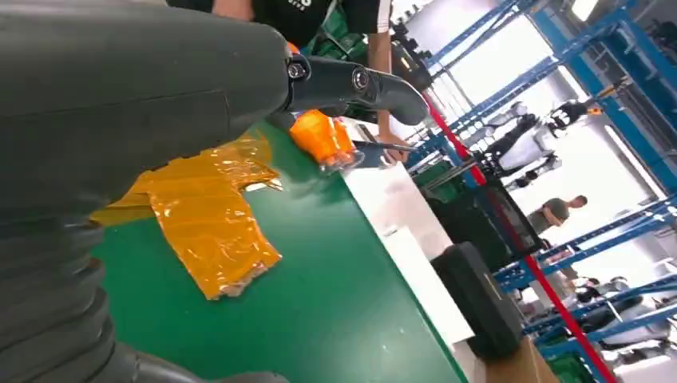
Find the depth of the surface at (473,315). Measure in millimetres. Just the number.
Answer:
748
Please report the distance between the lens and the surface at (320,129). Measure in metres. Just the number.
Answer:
0.603
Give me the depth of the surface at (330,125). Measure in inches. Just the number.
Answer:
24.3
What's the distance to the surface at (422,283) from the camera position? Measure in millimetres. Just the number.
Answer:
676
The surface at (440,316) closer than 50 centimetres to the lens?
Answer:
no
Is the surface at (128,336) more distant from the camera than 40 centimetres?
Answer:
no
